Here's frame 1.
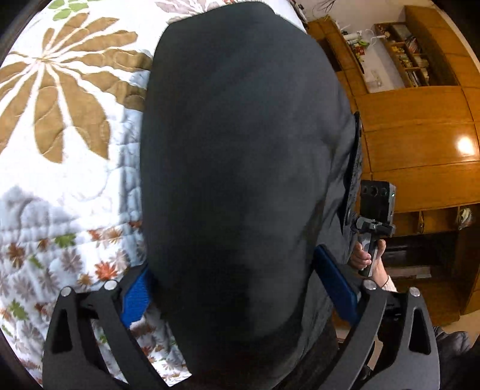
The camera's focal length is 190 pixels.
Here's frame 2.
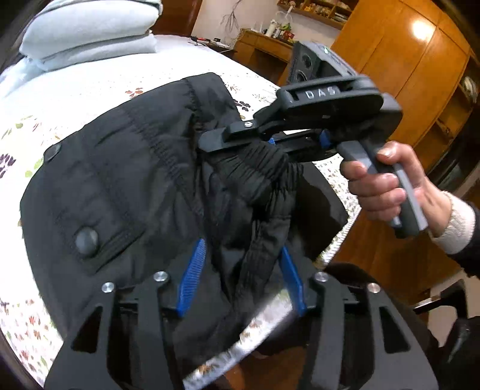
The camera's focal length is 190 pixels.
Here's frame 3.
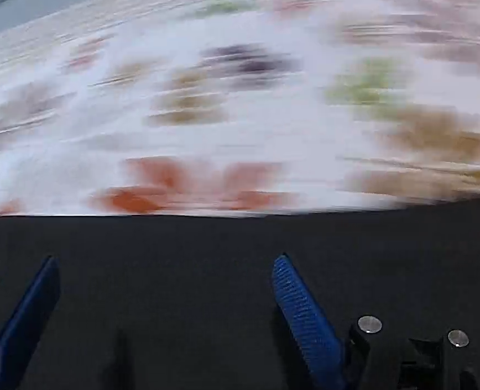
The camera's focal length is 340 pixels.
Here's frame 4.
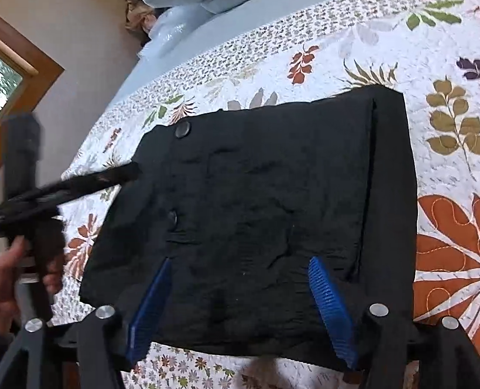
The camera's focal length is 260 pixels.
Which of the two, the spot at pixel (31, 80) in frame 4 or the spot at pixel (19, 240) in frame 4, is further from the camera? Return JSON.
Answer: {"estimate": "spot at pixel (31, 80) in frame 4"}
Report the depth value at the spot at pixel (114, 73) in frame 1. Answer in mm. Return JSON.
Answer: {"estimate_mm": 66}
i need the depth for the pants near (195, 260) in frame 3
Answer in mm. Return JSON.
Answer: {"estimate_mm": 211}
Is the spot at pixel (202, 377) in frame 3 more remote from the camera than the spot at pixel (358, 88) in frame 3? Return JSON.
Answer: {"estimate": false}
